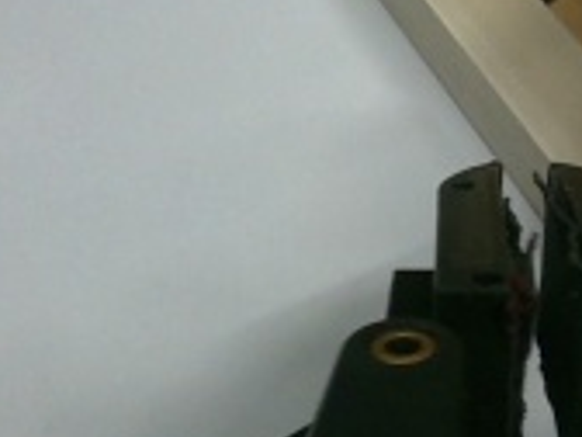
At what distance from the camera does the spot at pixel [289, 206] appear? No need to be exact.
Answer:
157 mm
Give the depth of the spot at pixel [289, 244] relative to the camera. No need to be exact.
Answer:
153 mm
What depth does the camera see the spot at pixel [109, 275] at? No need to be exact.
Answer:
155 mm
What is the distance between the camera and the spot at pixel [81, 230]? No need to be exact.
Answer:
162 mm
